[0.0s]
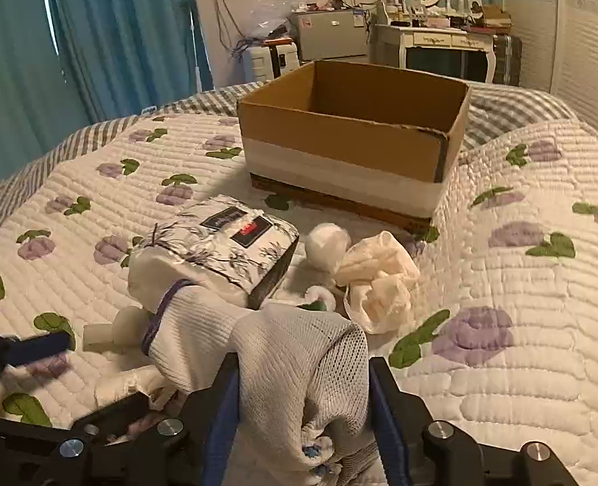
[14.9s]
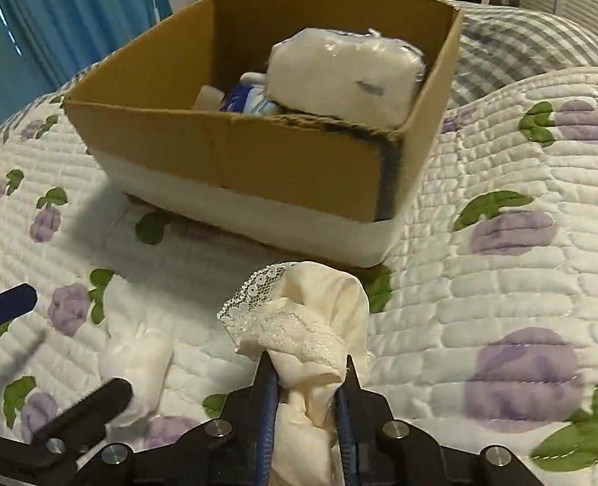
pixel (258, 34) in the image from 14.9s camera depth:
27.3 cm.
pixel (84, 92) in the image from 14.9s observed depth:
18.5 cm.
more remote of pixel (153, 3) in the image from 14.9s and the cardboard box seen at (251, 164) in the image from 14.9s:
Pixel (153, 3) in the image from 14.9s.
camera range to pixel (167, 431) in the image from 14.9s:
14.6 cm.
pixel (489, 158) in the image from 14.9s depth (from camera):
20.7 cm.
